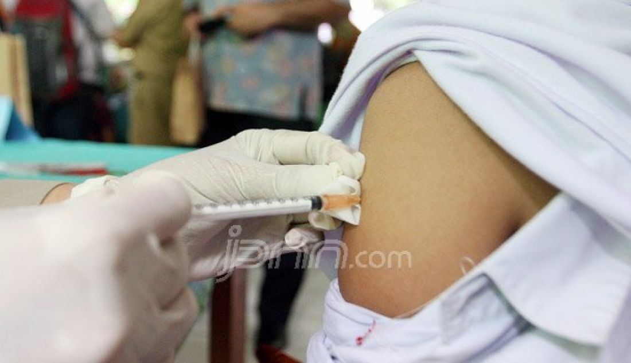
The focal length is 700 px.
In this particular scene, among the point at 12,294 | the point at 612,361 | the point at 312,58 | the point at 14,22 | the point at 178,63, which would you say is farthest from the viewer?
the point at 14,22

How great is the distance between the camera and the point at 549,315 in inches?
25.6

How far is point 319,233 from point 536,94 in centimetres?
32

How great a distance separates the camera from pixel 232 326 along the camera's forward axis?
4.36 feet

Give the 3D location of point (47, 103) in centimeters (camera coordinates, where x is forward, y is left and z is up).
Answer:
(303, 116, 34)

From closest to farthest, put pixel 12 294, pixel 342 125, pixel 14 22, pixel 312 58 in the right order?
1. pixel 12 294
2. pixel 342 125
3. pixel 312 58
4. pixel 14 22

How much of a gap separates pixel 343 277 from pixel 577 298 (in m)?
0.24

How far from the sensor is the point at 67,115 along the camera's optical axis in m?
3.07

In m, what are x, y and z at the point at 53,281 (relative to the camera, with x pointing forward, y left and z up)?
(0.47, 0.18, -0.07)

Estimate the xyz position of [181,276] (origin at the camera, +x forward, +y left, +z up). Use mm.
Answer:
(568, 109, -77)

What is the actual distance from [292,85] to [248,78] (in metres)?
0.11

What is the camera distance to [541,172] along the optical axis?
651 mm

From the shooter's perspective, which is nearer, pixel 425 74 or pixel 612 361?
pixel 612 361

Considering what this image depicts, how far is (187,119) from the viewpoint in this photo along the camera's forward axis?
198 cm

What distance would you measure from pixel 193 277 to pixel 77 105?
247 cm

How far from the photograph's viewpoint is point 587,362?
0.65 metres

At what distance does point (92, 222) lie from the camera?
1.55 feet

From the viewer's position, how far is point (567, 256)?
2.19ft

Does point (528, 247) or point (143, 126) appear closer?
point (528, 247)

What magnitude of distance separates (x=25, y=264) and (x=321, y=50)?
1.81 metres

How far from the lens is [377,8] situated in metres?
3.50

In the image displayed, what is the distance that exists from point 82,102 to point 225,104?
1541mm

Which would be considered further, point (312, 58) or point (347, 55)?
point (347, 55)
